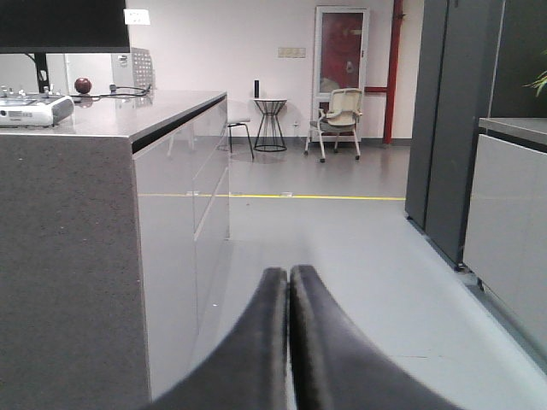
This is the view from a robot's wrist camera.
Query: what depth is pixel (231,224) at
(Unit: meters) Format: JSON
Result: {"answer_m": 3.11}
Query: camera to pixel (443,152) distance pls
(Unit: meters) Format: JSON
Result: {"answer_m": 2.58}
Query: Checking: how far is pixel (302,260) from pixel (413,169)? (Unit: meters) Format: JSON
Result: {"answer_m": 1.19}
